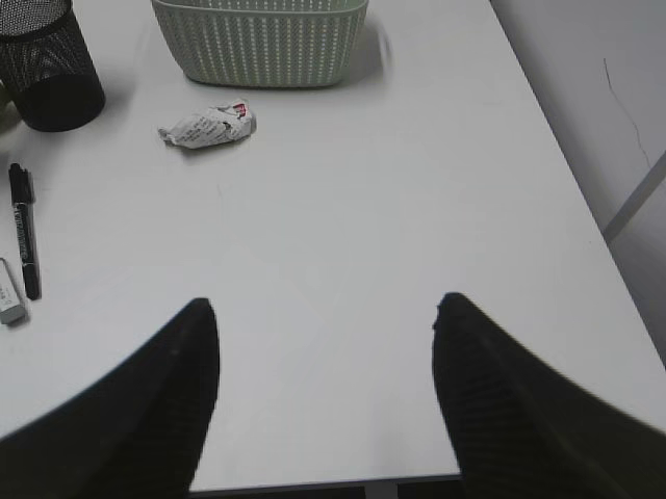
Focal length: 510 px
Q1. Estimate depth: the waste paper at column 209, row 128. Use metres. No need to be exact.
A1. approx. 0.45 metres

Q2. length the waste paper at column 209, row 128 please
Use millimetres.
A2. approx. 84 millimetres

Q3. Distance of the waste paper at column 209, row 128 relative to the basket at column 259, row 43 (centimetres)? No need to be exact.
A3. approx. 9 centimetres

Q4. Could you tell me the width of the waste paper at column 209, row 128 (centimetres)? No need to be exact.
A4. approx. 3 centimetres

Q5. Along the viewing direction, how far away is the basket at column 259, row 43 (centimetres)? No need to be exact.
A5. approx. 46 centimetres

